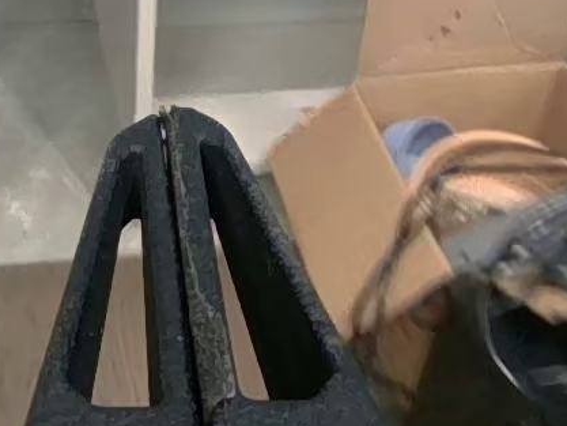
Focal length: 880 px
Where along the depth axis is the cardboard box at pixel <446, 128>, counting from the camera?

around 103.6cm

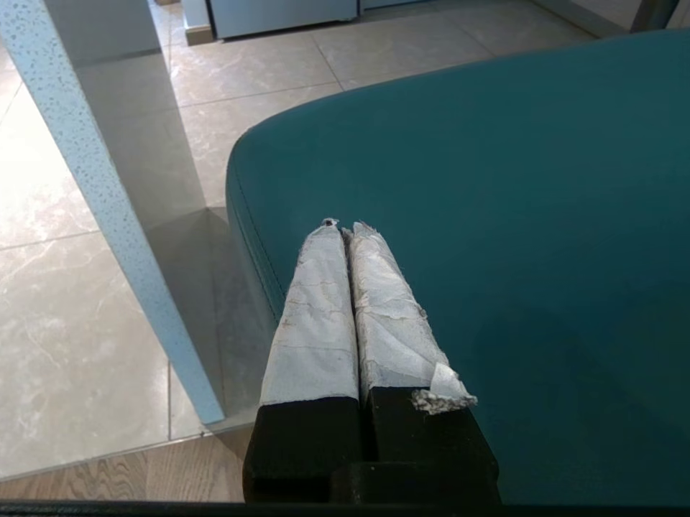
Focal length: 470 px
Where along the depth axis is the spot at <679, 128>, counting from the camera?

around 32.4cm

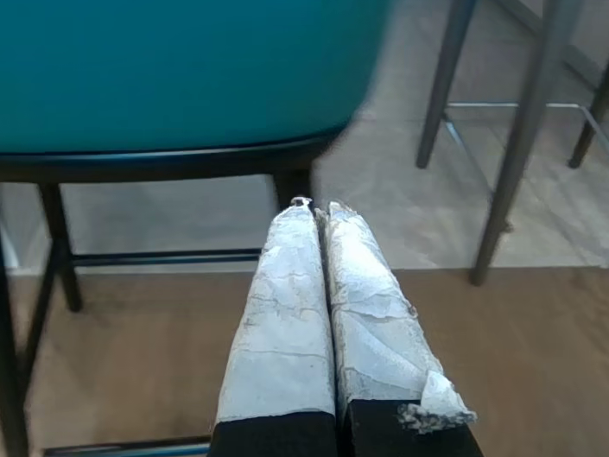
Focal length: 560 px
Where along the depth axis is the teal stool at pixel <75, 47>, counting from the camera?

around 31.0cm

